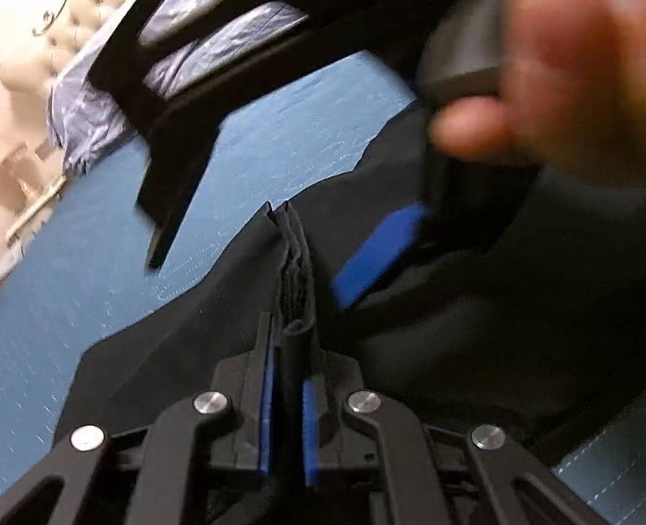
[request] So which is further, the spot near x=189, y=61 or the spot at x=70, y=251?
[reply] the spot near x=189, y=61
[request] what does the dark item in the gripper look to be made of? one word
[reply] Fabric
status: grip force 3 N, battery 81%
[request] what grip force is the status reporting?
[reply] The grip force is 3 N.
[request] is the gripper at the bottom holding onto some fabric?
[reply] Yes, it's pinching it.
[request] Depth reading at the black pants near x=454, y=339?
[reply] 0.155 metres
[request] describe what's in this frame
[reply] A black gripper with blue pads pinches a fold of black cloth on a blue quilted surface, with another black tool and a blurry hand above it and a tufted headboard in the background.
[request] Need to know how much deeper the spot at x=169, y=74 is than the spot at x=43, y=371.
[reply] 0.758 metres
